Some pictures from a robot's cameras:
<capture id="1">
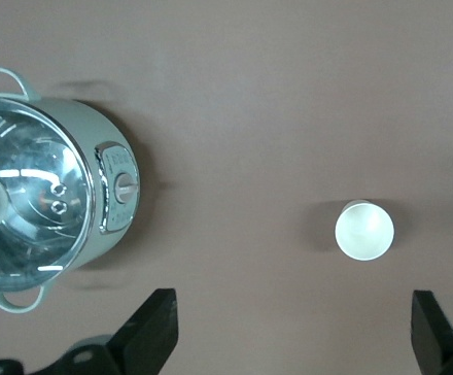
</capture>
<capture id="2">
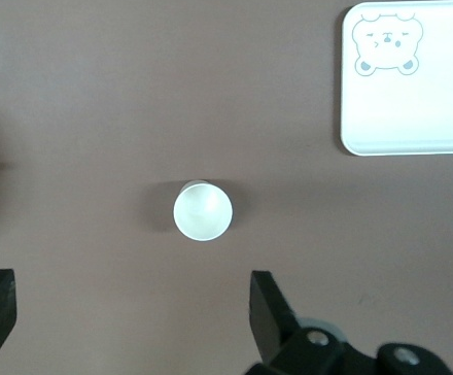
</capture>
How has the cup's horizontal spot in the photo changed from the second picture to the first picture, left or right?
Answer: right
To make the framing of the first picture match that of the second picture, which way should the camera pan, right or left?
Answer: right
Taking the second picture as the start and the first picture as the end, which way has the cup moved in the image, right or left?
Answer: right
